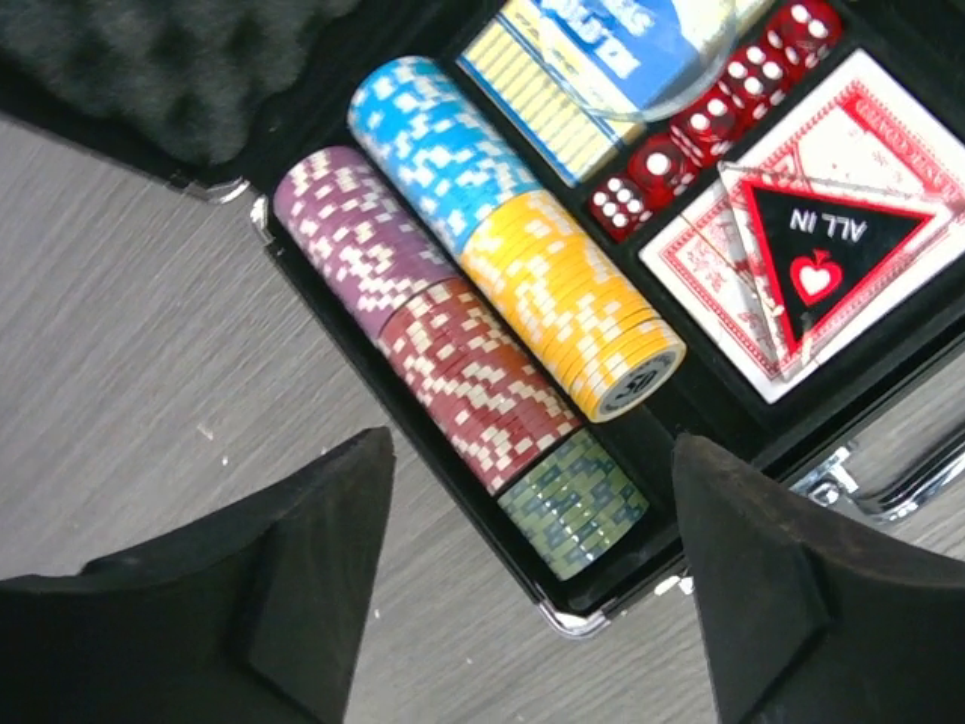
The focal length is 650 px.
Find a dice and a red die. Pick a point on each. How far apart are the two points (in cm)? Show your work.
Dice: pixel (802, 30), depth ≈ 19.8 cm
Red die: pixel (615, 204), depth ≈ 21.5 cm
Difference across the image ≈ 7.4 cm
Depth difference = 21.5 − 19.8 = 1.7 cm
Distance = √(difference across the image² + depth difference²) = √(7.4² + 1.7²) = 7.6 cm
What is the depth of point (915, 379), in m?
0.18
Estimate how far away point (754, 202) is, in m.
0.20
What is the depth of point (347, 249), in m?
0.23
